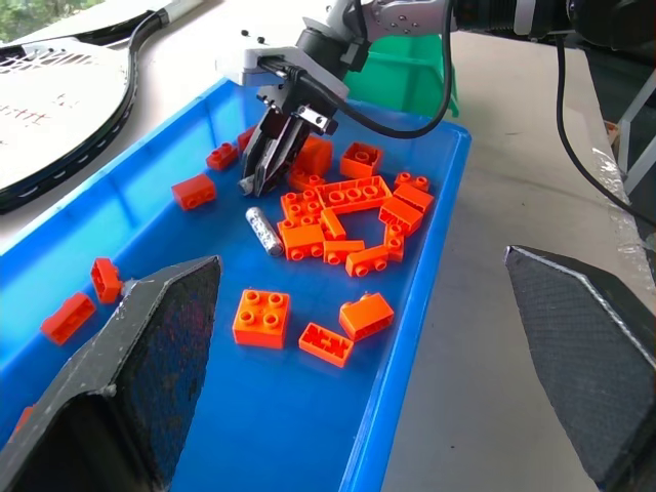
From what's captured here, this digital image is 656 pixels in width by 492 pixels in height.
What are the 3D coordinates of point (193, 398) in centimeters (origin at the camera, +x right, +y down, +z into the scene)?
(-2.7, 3.0, 8.0)

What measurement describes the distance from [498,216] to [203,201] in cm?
24.5

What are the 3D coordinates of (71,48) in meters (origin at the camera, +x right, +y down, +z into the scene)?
(-0.322, -0.248, 0.503)

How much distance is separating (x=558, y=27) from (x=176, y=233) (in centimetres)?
30.1

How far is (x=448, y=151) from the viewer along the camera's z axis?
0.327 metres

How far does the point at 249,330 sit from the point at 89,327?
0.101m

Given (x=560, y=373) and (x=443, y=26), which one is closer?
(x=560, y=373)

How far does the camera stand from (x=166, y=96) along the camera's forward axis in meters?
0.456

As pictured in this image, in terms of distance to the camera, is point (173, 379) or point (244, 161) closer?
point (173, 379)

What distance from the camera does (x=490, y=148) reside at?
1.354ft

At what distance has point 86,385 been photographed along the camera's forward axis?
55 millimetres

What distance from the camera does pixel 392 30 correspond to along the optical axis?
0.993 feet

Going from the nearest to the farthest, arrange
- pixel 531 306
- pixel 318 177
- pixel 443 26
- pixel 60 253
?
pixel 531 306
pixel 60 253
pixel 443 26
pixel 318 177

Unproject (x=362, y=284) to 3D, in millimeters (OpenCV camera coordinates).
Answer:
(23, 26, 280)

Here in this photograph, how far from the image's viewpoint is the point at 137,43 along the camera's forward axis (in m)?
0.527

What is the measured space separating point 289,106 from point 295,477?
0.229 meters

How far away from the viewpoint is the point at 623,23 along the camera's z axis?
0.235 m

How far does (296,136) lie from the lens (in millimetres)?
313

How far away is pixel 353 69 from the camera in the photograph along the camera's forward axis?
30.6cm

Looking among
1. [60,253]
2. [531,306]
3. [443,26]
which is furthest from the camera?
[443,26]

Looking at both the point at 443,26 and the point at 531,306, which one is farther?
the point at 443,26

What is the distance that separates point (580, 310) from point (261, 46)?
246 millimetres

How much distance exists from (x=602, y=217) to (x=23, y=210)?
0.478 metres
